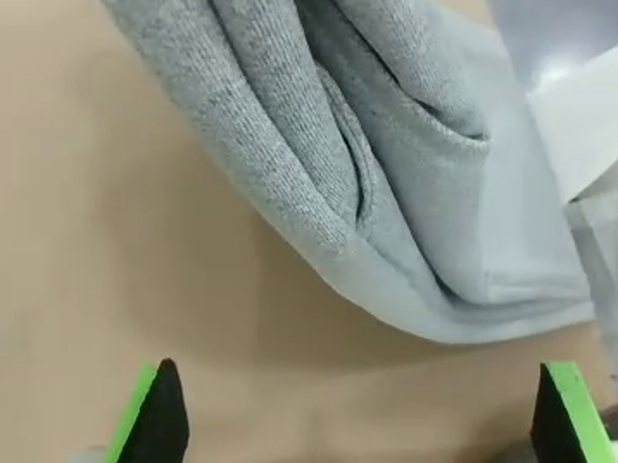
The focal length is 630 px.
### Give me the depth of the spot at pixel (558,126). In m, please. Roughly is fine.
0.56m

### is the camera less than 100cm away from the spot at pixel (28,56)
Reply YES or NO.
YES

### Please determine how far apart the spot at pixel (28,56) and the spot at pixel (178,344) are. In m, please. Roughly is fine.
0.27m

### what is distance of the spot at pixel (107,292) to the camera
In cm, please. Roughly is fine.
43cm

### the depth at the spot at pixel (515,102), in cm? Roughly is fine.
57cm

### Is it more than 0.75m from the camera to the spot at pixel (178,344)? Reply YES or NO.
NO

